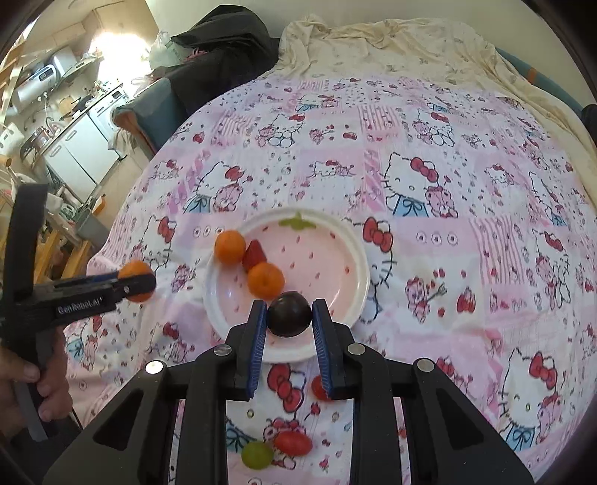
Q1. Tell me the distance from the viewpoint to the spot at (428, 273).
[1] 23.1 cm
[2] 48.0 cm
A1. 1

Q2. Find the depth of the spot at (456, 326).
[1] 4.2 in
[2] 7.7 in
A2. 2

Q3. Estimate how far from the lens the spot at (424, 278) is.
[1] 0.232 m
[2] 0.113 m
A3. 1

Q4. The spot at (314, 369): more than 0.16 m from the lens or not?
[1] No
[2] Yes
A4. 2

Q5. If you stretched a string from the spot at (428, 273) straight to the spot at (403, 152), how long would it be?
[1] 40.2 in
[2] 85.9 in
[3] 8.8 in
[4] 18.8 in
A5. 3

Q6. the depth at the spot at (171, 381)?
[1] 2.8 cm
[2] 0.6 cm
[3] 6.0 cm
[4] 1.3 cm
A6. 3

